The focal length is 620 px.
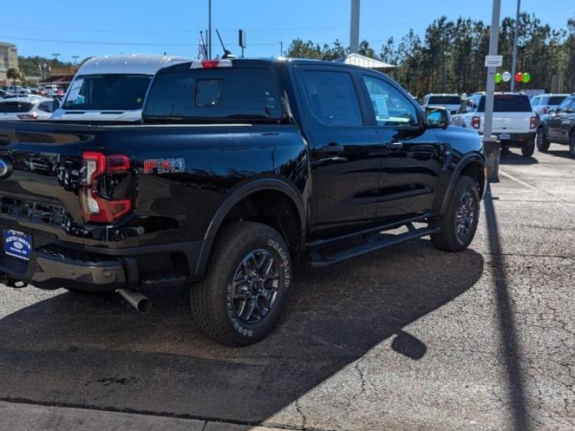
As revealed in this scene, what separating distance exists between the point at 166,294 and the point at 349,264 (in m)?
1.95

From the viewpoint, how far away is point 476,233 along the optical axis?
7934mm

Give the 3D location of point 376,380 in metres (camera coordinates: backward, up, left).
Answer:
(-3.77, -0.98, -0.52)

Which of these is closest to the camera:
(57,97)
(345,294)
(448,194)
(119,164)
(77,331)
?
(119,164)

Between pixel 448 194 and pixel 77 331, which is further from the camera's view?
pixel 448 194

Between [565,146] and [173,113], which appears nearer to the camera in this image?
[173,113]

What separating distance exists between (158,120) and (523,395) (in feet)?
11.1

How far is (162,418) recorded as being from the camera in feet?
10.6

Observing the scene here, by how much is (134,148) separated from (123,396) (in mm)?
1404

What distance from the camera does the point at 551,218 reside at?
8876mm

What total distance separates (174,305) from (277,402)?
1.76 m

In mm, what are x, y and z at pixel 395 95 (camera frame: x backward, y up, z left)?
(-5889, 1124, -1006)

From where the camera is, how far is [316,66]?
4.99 meters

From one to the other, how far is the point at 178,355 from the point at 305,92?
2186 millimetres

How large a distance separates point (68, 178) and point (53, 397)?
4.10ft

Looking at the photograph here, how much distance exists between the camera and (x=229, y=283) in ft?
12.7

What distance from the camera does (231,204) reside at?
3.82 m

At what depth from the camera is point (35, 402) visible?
3.33 m

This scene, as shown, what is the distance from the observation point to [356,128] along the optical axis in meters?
5.16

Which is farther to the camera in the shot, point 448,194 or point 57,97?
point 57,97

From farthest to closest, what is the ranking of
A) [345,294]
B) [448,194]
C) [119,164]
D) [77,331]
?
[448,194]
[345,294]
[77,331]
[119,164]

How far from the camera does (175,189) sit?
137 inches

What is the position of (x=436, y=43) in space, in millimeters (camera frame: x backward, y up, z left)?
(-59665, 16254, -13980)
